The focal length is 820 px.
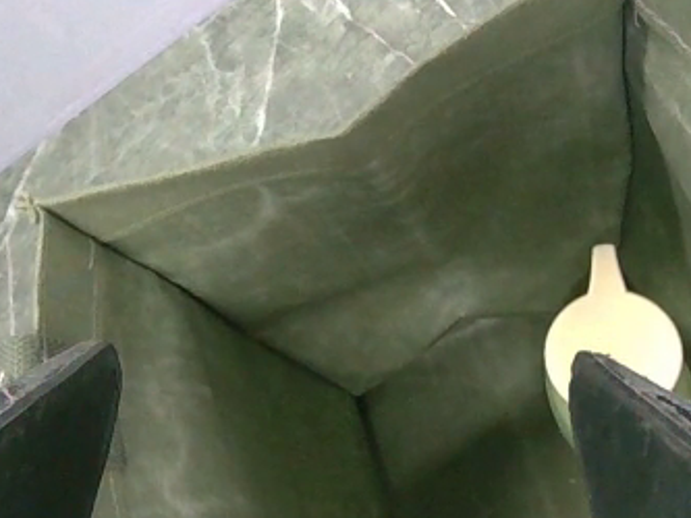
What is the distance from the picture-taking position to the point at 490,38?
233 millimetres

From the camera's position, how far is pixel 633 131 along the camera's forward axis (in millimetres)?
301

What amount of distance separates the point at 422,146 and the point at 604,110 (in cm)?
7.0

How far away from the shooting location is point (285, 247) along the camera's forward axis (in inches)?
12.09

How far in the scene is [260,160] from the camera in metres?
0.241

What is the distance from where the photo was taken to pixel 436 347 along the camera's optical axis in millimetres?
490

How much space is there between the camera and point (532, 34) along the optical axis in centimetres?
23.8

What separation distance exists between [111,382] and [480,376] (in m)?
0.358

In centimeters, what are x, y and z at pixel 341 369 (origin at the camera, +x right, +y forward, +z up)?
(-0.2, 44.3, -6.0)

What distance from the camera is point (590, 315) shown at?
30.0cm

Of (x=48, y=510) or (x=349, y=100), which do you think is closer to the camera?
(x=48, y=510)

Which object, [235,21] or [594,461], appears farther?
[235,21]

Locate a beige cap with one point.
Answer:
[613,351]

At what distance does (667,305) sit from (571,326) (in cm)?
9.5

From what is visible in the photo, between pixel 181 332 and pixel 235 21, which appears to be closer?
pixel 181 332

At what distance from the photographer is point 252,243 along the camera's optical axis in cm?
29.8

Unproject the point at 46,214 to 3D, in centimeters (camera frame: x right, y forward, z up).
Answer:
(-9.3, 25.3, 1.4)

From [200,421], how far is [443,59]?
149mm
